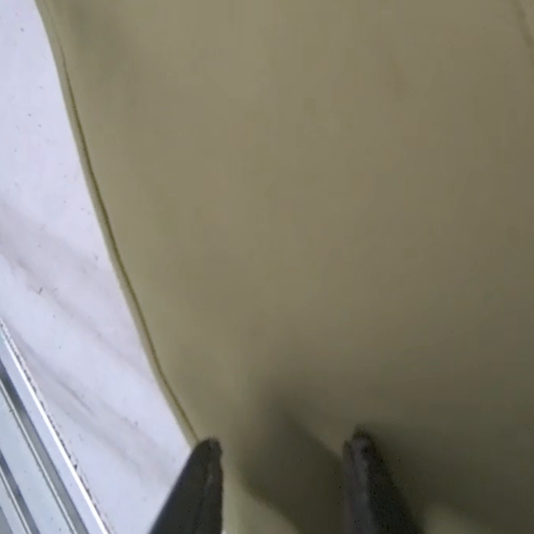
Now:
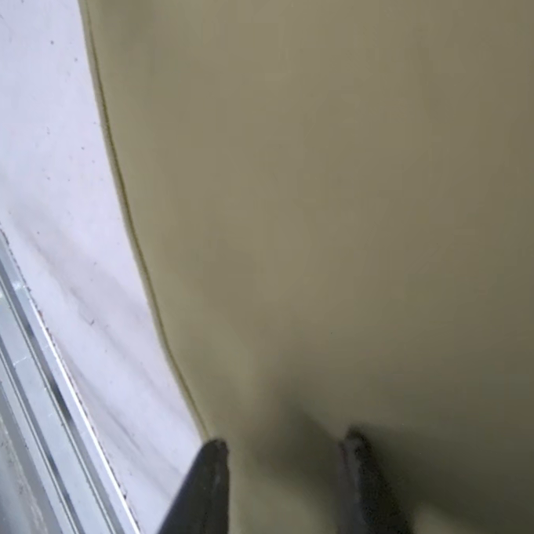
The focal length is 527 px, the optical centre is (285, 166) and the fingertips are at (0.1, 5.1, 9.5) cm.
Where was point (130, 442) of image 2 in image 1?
[82, 407]
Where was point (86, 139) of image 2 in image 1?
[33, 106]
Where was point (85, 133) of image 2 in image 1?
[32, 99]
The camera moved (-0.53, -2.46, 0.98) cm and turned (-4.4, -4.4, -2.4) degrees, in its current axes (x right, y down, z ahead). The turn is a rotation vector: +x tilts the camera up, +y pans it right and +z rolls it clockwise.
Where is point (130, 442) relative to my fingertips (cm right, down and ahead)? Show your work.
In image 1: (82, 407)
Lens distortion: small
Corrected for the turn = (82, 407) rotated by (4.4, 4.4, 2.4) degrees = (124, 347)
Parallax in y = 347 - 442 = -95 px
Pixels from centre = 347 - 166 = 181 px
Depth = (focal length * move down - pixels from centre * move ahead) / parallax = (527 * (-2.46) - 181 * 0.98) / (-95) = (-1296.42 - 177.38) / (-95) = -1473.8 / (-95) = 15.5 cm
Right of the camera: about -4.6 cm
Down from the camera: about 7.6 cm
From the fingertips = (right, down, depth) - fingertips = (-4.6, 7.6, 15.5) - (0.1, 5.1, 9.5) = (-4.7, 2.5, 6.0) cm
Between the fingers? no
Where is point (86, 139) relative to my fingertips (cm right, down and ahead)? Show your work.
In image 1: (33, 106)
Lens distortion: small
Corrected for the turn = (33, 106) rotated by (4.4, 4.4, 2.4) degrees = (82, 58)
Parallax in y = 58 - 139 = -81 px
Pixels from centre = 58 - 166 = -108 px
Depth = (focal length * move down - pixels from centre * move ahead) / parallax = (527 * (-2.46) - (-108) * 0.98) / (-81) = (-1296.42 - (-105.84)) / (-81) = -1190.58 / (-81) = 14.7 cm
Right of the camera = (x - centre x) * depth / focal length = (86 - 285) * 14.7 / 527 = -5.6 cm
Down from the camera = (y - centre y) * depth / focal length = (139 - 166) * 14.7 / 527 = -0.8 cm
From the fingertips = (right, down, depth) - fingertips = (-5.6, -0.8, 14.7) - (0.1, 5.1, 9.5) = (-5.7, -5.9, 5.2) cm
Between the fingers? no
